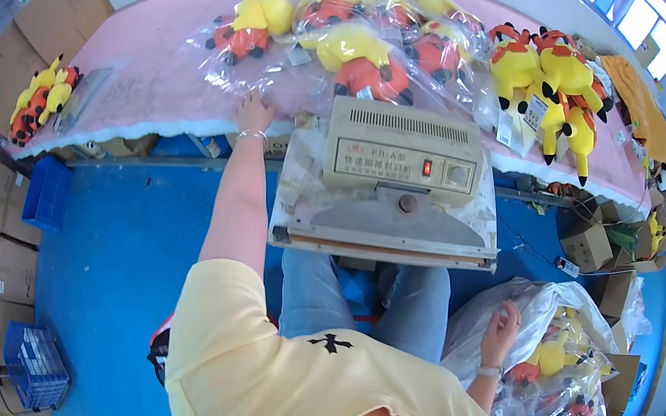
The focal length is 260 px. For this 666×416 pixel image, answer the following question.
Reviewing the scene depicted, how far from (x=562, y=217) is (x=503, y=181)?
52.1cm

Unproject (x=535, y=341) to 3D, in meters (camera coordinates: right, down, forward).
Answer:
(0.662, 0.434, 0.562)

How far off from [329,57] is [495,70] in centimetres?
46.0

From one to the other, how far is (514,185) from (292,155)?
1401 millimetres

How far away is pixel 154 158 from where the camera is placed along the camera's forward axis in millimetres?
1254

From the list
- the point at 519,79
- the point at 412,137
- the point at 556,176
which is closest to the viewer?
the point at 412,137

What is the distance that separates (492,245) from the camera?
19.18 inches

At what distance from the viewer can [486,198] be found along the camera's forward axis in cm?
51.8

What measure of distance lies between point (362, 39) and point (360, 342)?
1.870 ft

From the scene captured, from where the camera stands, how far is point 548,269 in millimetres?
1059

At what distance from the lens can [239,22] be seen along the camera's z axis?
1.737ft

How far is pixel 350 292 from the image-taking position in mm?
1092

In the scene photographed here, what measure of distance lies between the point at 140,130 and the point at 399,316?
0.94 metres

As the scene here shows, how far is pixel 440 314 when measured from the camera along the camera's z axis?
590 mm

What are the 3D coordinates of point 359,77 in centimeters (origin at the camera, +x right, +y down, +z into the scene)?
(5.7, -28.0, 50.4)

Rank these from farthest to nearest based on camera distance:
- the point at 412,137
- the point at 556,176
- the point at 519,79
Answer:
the point at 556,176
the point at 519,79
the point at 412,137

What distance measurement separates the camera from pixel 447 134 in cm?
44.9

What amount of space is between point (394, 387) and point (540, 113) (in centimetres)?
63.7

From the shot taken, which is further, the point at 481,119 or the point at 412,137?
the point at 481,119

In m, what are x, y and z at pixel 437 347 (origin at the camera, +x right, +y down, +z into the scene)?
(0.260, 0.346, 0.536)

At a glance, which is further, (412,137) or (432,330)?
(432,330)

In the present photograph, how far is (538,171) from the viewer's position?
1.945ft

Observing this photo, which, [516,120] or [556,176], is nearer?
[516,120]
